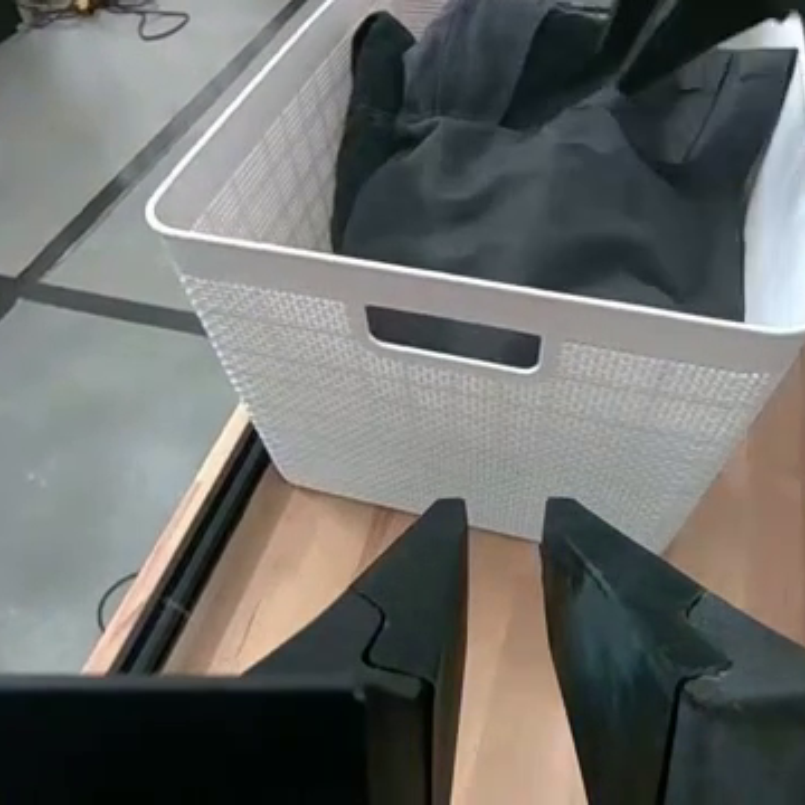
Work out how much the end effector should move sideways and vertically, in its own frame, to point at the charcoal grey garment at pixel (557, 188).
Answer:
Right by 5.5 centimetres, up by 3.1 centimetres.
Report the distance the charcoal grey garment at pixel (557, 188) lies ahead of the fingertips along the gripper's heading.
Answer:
35.1 centimetres.
